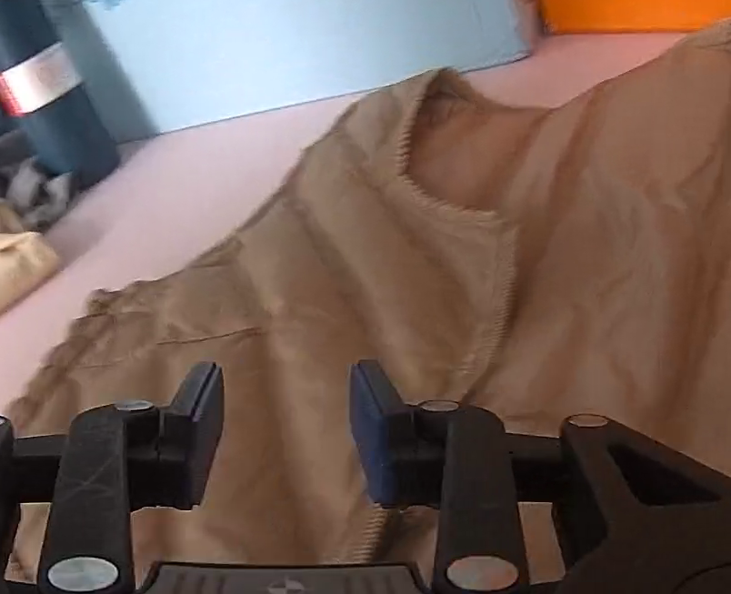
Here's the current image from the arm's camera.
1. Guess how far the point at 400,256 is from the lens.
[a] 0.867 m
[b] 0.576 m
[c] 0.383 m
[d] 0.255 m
[d] 0.255 m
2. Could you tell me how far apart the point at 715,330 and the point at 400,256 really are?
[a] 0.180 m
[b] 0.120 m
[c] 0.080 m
[b] 0.120 m
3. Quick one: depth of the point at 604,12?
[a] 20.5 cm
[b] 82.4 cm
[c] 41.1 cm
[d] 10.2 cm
[c] 41.1 cm
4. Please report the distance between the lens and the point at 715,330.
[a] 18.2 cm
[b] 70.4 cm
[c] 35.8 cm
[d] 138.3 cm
[a] 18.2 cm
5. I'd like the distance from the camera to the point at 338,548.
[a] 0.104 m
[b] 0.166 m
[b] 0.166 m
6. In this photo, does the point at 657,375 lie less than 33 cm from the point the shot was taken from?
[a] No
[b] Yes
[b] Yes
